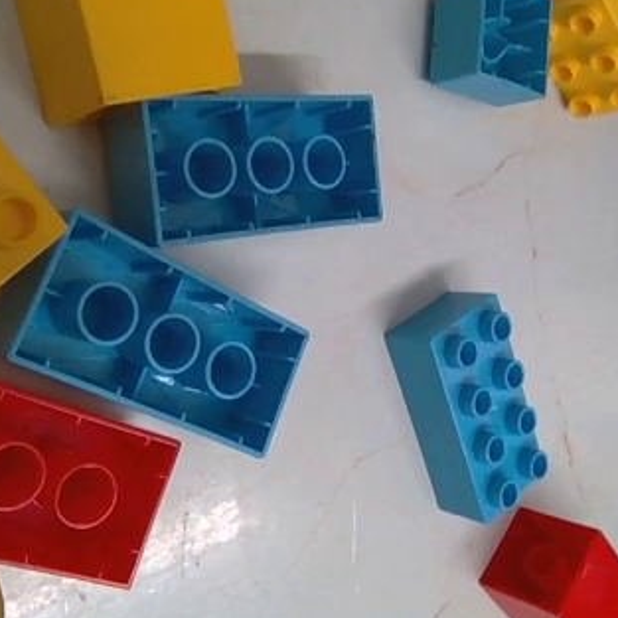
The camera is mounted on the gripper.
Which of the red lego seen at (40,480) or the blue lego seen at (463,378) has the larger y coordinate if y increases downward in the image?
The red lego

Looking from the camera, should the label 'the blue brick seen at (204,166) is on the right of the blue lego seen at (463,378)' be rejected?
Yes

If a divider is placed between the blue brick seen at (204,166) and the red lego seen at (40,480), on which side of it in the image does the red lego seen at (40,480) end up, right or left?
Left

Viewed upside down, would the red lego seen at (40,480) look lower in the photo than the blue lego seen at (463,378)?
No

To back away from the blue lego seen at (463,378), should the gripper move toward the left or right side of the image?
Left

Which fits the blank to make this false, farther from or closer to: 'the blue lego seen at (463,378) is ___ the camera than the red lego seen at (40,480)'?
Closer to

